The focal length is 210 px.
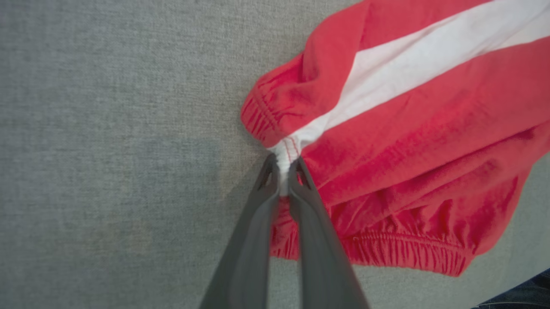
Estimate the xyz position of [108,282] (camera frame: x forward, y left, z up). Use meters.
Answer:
(0.097, 0.081, -0.066)

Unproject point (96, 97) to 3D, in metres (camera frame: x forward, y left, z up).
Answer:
(0.092, 0.081, 0.023)

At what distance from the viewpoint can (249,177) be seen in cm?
11.3

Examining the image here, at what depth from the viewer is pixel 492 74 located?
0.136 m

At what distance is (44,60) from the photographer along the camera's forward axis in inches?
3.38

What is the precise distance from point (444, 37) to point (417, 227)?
11.9cm

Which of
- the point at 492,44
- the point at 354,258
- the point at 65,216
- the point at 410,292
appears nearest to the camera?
the point at 65,216

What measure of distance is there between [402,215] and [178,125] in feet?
0.451

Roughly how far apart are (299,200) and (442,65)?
131 mm

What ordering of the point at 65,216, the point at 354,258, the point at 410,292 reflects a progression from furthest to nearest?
the point at 410,292
the point at 354,258
the point at 65,216

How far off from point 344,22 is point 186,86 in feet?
0.292

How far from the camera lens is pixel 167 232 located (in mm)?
103

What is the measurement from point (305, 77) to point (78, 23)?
10.8 centimetres

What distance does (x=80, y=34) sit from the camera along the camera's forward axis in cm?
9.0

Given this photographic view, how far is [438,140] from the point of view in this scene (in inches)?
4.74

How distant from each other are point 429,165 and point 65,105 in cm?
18.4

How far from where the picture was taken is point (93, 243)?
94mm

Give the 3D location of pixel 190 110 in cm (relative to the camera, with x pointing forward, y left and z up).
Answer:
(10.3, 4.2, 1.9)

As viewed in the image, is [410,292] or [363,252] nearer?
[363,252]

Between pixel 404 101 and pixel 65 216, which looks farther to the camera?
pixel 404 101

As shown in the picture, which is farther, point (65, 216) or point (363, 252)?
point (363, 252)

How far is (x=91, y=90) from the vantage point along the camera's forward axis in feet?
0.300

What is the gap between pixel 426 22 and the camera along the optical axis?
0.413 ft
